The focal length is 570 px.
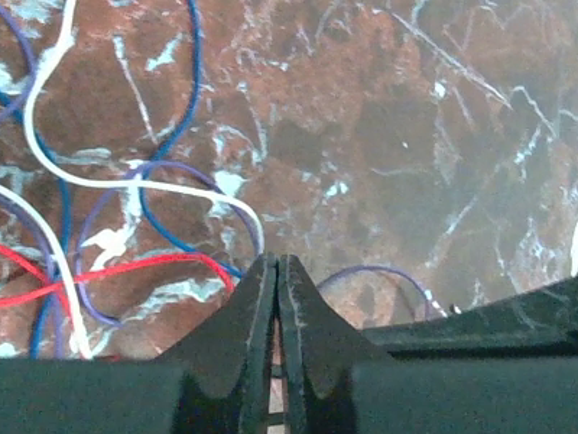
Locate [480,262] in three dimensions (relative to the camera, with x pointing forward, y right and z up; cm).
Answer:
(35.4, 11.9, -2.8)

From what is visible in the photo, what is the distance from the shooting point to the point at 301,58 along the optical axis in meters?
0.253

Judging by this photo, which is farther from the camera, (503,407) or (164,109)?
(164,109)

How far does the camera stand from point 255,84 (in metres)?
0.233

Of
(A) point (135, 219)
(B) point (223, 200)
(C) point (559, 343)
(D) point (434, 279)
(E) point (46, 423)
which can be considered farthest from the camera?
(D) point (434, 279)

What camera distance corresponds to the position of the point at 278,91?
0.794ft

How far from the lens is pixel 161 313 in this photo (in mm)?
200

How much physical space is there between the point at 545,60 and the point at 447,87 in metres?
0.153

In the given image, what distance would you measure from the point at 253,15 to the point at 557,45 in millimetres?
326

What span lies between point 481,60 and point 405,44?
86mm

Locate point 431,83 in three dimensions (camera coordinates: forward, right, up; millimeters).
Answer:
(325, 82, 77)

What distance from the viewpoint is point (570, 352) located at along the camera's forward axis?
6.34 inches

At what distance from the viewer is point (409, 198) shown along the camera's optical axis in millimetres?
306

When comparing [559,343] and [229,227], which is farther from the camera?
[229,227]

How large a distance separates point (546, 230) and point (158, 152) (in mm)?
329

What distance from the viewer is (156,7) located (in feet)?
0.662

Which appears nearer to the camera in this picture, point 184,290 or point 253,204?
point 184,290

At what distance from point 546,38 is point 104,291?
0.404 metres

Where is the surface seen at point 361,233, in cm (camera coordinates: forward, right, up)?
(27.7, 3.5, -0.8)

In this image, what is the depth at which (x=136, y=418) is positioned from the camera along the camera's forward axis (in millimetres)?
32

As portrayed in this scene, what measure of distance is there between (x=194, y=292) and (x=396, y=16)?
0.627 ft

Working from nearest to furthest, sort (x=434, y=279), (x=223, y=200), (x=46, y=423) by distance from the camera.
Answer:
(x=46, y=423), (x=223, y=200), (x=434, y=279)

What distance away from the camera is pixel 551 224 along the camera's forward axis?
0.429 meters
